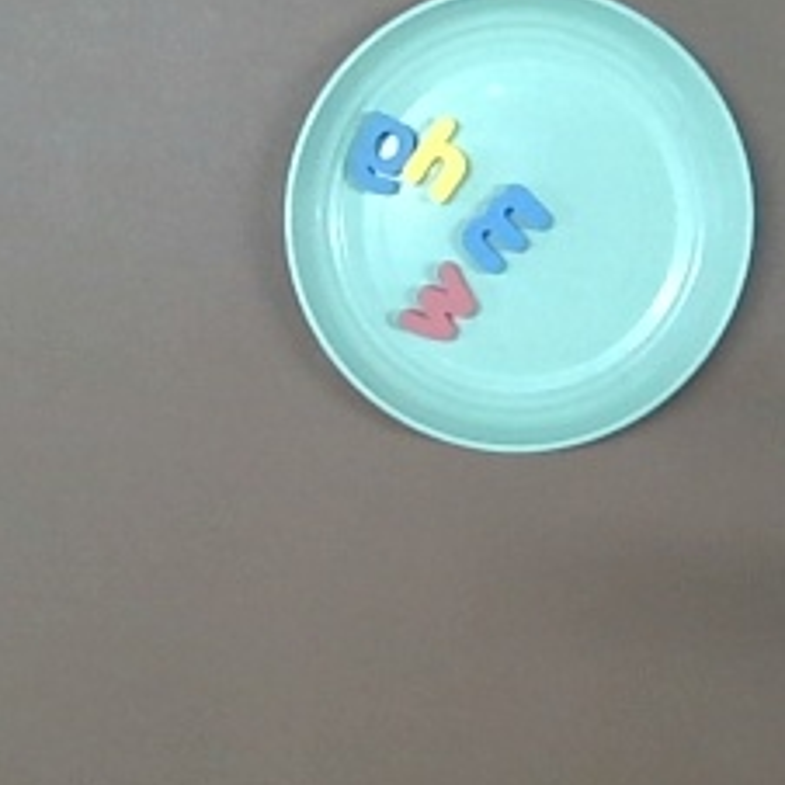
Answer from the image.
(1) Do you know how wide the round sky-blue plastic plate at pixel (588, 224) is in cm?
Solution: approximately 19.9 cm
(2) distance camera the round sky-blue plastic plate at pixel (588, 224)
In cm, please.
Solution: approximately 59.3 cm
